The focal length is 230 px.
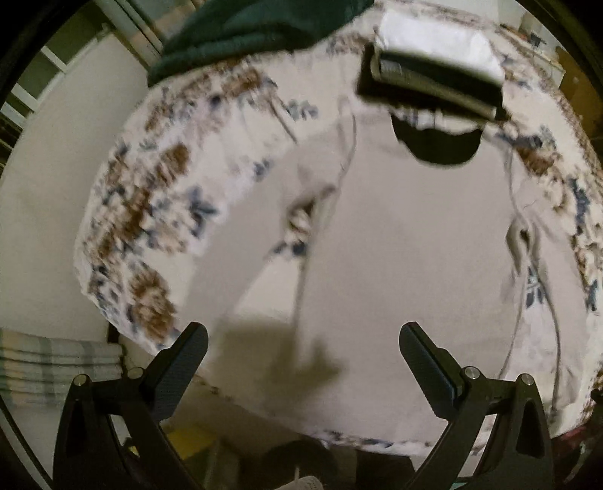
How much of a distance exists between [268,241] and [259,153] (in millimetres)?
168

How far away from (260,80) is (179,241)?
436 millimetres

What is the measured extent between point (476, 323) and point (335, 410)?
0.210 metres

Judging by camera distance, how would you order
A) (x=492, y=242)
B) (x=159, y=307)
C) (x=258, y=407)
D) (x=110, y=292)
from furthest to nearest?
(x=110, y=292) → (x=159, y=307) → (x=258, y=407) → (x=492, y=242)

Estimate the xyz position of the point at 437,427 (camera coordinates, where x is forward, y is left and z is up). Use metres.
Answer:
(0.199, -0.180, -0.229)

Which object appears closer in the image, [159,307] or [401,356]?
[401,356]

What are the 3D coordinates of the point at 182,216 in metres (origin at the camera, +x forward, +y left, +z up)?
(0.376, 0.219, 0.073)

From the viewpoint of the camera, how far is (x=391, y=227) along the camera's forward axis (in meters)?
0.273

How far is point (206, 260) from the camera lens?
338mm

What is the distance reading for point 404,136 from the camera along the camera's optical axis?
1.004 ft

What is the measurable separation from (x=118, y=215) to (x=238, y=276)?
0.449 m

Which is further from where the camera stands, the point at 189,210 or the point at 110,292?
the point at 110,292

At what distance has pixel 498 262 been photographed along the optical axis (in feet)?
0.716

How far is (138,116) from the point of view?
613 millimetres

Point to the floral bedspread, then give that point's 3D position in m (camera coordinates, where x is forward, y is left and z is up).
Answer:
(150, 210), at (0.413, 0.330, 0.098)

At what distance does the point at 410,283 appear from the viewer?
24.7cm

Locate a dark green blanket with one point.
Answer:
(256,29)

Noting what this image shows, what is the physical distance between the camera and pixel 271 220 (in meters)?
0.320

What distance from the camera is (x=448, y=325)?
8.71 inches
